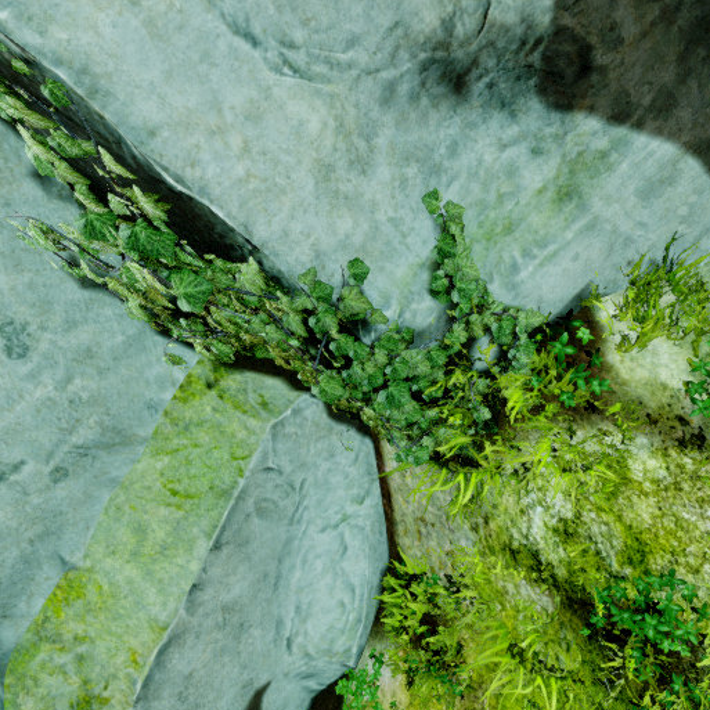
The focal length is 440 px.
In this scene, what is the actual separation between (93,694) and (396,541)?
2329 mm

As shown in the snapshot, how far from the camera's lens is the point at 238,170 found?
221cm

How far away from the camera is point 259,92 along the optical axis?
7.10 ft

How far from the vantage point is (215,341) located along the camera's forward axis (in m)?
2.92

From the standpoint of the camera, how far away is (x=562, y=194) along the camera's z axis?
2693mm

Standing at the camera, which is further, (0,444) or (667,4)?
(0,444)

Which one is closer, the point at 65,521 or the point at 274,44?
the point at 274,44

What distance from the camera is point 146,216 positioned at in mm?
2272

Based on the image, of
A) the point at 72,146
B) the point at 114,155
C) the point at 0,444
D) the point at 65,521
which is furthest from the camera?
the point at 65,521

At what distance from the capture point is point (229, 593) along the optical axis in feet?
9.97

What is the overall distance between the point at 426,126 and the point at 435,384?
152 centimetres

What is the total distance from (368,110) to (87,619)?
337 cm

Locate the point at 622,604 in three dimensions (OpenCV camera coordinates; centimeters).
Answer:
(180, 168, 278)

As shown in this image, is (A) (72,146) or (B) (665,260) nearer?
(A) (72,146)

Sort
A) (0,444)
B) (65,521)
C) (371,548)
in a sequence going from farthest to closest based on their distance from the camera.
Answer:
(371,548)
(65,521)
(0,444)

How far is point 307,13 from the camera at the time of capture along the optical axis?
2.10 metres

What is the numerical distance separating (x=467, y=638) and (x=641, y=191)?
338cm

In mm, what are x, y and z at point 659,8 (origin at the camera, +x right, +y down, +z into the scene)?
(1498, -1691, 2144)

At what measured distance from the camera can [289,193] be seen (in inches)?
92.3

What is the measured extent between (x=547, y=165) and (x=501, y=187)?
0.29m

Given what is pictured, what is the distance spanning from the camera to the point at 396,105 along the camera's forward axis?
2.41 meters

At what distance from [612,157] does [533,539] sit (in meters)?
2.52

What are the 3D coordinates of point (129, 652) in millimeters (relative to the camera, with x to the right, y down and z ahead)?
(-1340, 1787, 2679)
